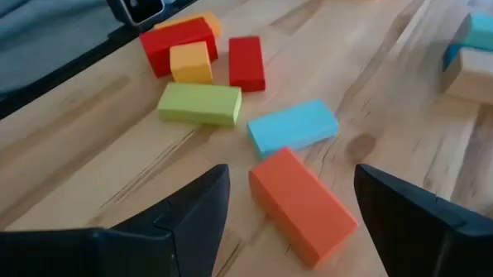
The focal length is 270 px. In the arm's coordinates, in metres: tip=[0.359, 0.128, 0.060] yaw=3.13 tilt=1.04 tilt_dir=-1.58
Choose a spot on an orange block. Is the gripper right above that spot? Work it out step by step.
Orange block: at (311, 216)
Where the gripper would land: (290, 214)
Offset right in the picture: about 0.010 m
Offset up in the picture: about -0.001 m
Picture right, in the arm's axes = (cos(yaw), sin(yaw)) = (cos(3.13), sin(3.13)) = (-1.000, 0.012)
Picture up, in the arm's axes = (-sin(yaw), cos(yaw)) = (-0.012, -1.000)
Move = offset right * picture right + offset up * picture up = 0.010 * (-1.000, 0.012) + (-0.001) * (-0.012, -1.000) = (-0.010, 0.001) m
New position = tip + move = (0.359, 0.128) + (-0.010, 0.001) = (0.349, 0.129) m
Distance to move = sqrt((-0.010)^2 + 0.001^2) = 0.010 m
Lined up (within 0.02 m)? 0.010 < 0.02, so yes
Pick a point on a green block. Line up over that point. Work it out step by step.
Green block: at (193, 102)
Where the gripper would land: (290, 214)
Offset right in the picture: about -0.070 m
Offset up in the picture: about 0.090 m
Picture right, in the arm's axes = (cos(yaw), sin(yaw)) = (cos(3.13), sin(3.13)) = (-1.000, 0.012)
Picture up, in the arm's axes = (-sin(yaw), cos(yaw)) = (-0.012, -1.000)
Move = offset right * picture right + offset up * picture up = -0.070 * (-1.000, 0.012) + 0.090 * (-0.012, -1.000) = (0.069, -0.091) m
New position = tip + move = (0.359, 0.128) + (0.069, -0.091) = (0.428, 0.037) m
Distance to move = sqrt(0.069^2 + (-0.091)^2) = 0.114 m
Lined up already (within 0.02 m)? 0.114 >= 0.02, so no
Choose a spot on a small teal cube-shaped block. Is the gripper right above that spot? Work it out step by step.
Small teal cube-shaped block: at (485, 32)
Where the gripper would land: (290, 214)
Offset right in the picture: about 0.177 m
Offset up in the picture: about 0.161 m
Picture right, in the arm's axes = (cos(yaw), sin(yaw)) = (cos(3.13), sin(3.13)) = (-1.000, 0.012)
Picture up, in the arm's axes = (-sin(yaw), cos(yaw)) = (-0.012, -1.000)
Move = offset right * picture right + offset up * picture up = 0.177 * (-1.000, 0.012) + 0.161 * (-0.012, -1.000) = (-0.179, -0.159) m
New position = tip + move = (0.359, 0.128) + (-0.179, -0.159) = (0.180, -0.031) m
Distance to move = sqrt((-0.179)^2 + (-0.159)^2) = 0.239 m
Lined up (within 0.02 m)? 0.239 >= 0.02, so no
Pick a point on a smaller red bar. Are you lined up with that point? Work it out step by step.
Smaller red bar: at (246, 69)
Where the gripper would land: (290, 214)
Offset right in the picture: about -0.032 m
Offset up in the picture: about 0.129 m
Picture right, in the arm's axes = (cos(yaw), sin(yaw)) = (cos(3.13), sin(3.13)) = (-1.000, 0.012)
Picture up, in the arm's axes = (-sin(yaw), cos(yaw)) = (-0.012, -1.000)
Move = offset right * picture right + offset up * picture up = -0.032 * (-1.000, 0.012) + 0.129 * (-0.012, -1.000) = (0.030, -0.129) m
New position = tip + move = (0.359, 0.128) + (0.030, -0.129) = (0.389, -0.001) m
Distance to move = sqrt(0.030^2 + (-0.129)^2) = 0.132 m
Lined up (within 0.02 m)? 0.132 >= 0.02, so no
